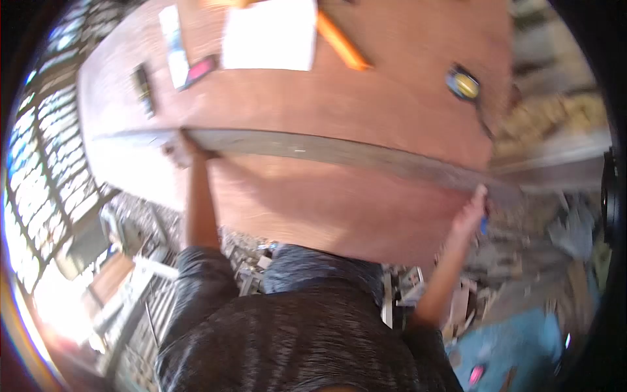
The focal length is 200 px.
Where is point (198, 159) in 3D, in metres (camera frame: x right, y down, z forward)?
(-0.276, -0.094, 0.427)

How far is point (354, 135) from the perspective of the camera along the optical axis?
368 mm

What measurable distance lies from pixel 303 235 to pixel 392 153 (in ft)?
1.056

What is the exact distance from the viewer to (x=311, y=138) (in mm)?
395

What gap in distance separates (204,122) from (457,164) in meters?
0.579

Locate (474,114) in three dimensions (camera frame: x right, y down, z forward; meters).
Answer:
(0.331, -0.170, 0.280)

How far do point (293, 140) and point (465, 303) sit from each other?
2.084 metres

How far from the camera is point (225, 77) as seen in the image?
0.352 m

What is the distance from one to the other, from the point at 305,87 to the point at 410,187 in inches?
11.73

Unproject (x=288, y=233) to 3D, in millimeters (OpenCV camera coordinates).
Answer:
(-65, 101, 565)

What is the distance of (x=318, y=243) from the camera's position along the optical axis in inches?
21.80

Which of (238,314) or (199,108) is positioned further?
(199,108)

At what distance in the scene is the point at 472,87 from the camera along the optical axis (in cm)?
22.6

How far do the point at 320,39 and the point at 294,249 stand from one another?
53.5 centimetres

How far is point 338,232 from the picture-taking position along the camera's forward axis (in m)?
0.518

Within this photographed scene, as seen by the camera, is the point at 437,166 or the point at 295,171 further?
the point at 295,171

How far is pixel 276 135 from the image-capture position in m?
0.405

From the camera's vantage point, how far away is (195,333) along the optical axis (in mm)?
160

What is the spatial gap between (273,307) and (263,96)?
0.380 metres

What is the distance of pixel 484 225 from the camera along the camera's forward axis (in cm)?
31.4
